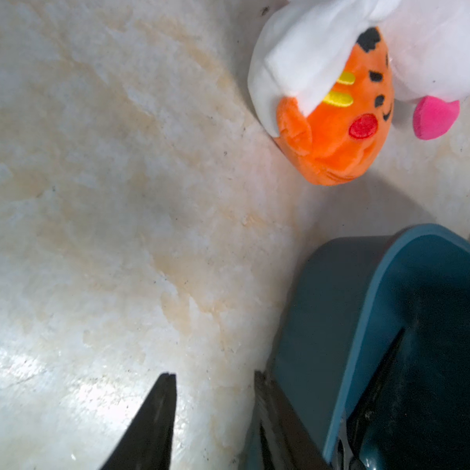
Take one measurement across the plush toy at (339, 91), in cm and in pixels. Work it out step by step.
Physical size ≈ 7.6 cm
Edge pixels: (248, 86), (393, 94)
Apparent size = sqrt((393 - 248)^2 + (94 - 86)^2) = 145 px
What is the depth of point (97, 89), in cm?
13.4
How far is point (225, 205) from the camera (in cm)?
16.4
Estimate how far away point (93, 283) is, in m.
0.138
